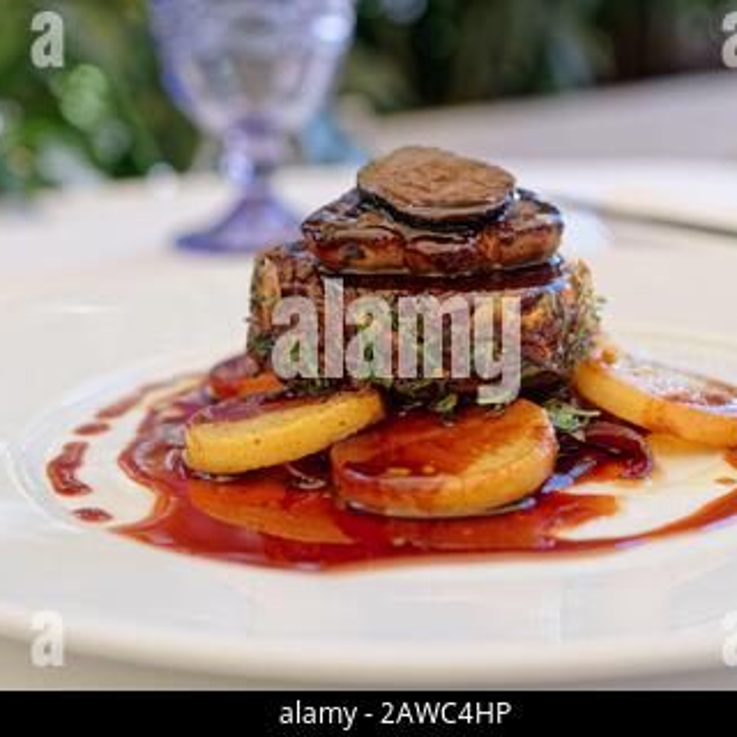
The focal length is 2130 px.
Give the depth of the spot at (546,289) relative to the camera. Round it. 48 centimetres
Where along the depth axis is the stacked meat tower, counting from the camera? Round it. 47 centimetres
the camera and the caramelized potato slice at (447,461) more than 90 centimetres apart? no
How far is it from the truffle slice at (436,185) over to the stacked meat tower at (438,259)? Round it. 2 centimetres
